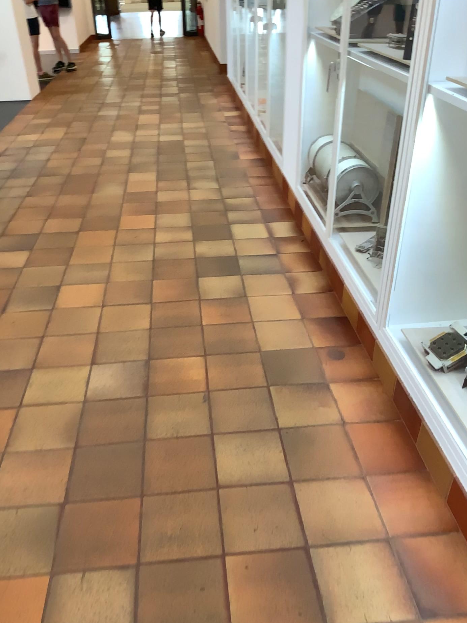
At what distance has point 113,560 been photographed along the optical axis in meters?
1.61

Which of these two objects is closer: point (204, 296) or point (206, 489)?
point (206, 489)

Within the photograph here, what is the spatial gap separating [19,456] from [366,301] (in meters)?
1.57

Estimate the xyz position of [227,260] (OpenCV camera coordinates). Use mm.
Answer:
(-38, -303, 3248)

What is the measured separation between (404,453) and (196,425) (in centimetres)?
77

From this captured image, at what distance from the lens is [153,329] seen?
2634 millimetres

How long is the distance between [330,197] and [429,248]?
113 centimetres

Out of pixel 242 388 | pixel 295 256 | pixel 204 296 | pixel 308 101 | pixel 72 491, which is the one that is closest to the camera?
pixel 72 491

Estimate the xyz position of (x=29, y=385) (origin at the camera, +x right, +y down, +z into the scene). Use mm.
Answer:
(-867, 313, 2298)

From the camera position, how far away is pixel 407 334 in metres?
2.23

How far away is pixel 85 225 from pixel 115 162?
4.61 ft

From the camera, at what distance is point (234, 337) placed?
2575mm

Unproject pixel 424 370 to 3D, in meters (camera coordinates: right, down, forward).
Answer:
(0.71, 0.22, 2.02)

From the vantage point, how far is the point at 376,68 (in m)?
2.28

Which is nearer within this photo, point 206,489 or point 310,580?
point 310,580

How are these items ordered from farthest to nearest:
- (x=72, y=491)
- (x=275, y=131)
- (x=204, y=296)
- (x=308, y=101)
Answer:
(x=275, y=131) → (x=308, y=101) → (x=204, y=296) → (x=72, y=491)

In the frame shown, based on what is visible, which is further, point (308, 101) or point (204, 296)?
point (308, 101)

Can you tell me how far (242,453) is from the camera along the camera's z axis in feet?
6.43

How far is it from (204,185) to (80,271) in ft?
5.25

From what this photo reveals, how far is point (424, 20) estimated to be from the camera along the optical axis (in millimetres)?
1727

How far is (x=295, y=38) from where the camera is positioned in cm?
362

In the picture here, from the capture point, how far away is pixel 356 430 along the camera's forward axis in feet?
6.71

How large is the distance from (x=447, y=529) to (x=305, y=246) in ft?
6.77
